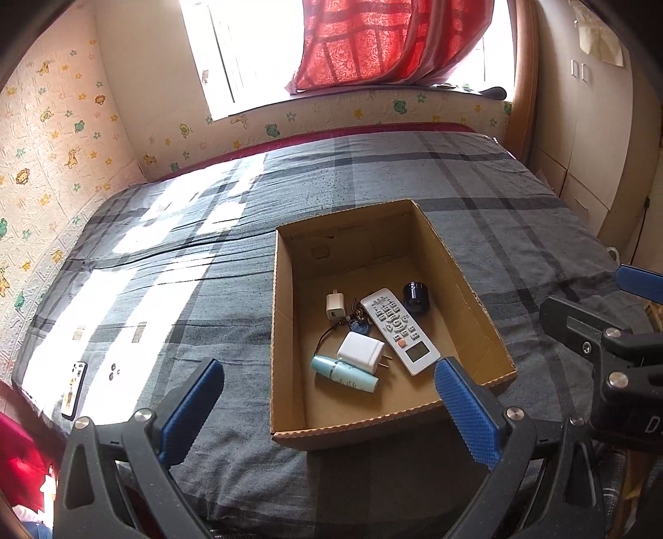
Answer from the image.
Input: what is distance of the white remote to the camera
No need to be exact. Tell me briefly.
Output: From where the picture was taken, the white remote is about 32cm away.
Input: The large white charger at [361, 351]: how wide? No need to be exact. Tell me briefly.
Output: From the image, the width of the large white charger at [361, 351] is estimated at 5cm.
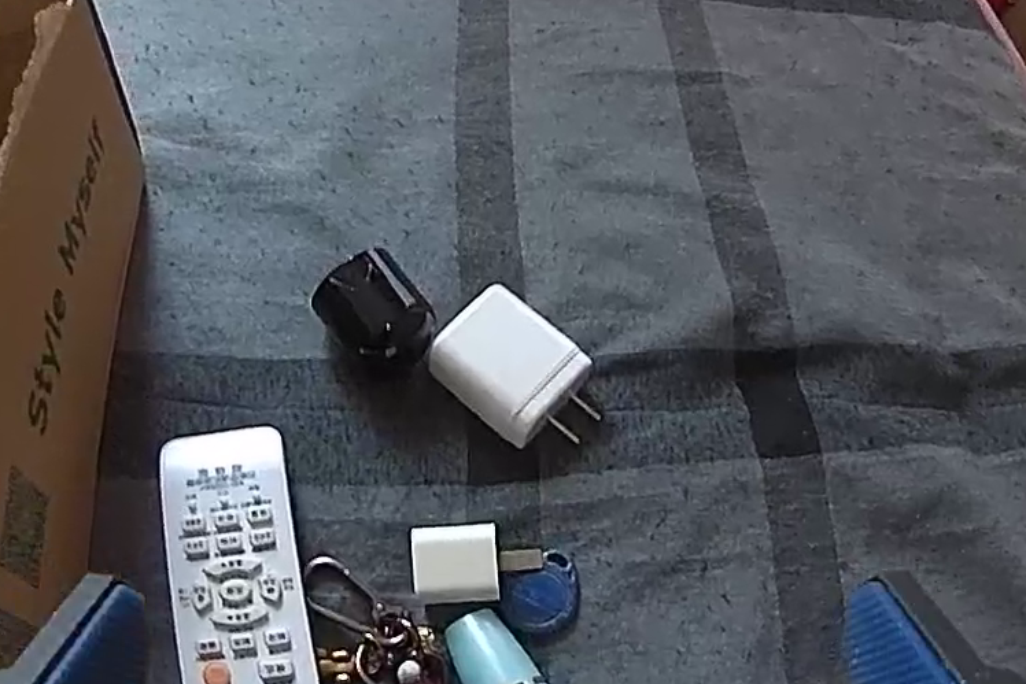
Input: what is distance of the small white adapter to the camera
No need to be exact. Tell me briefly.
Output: From where the picture was taken, the small white adapter is about 28cm away.
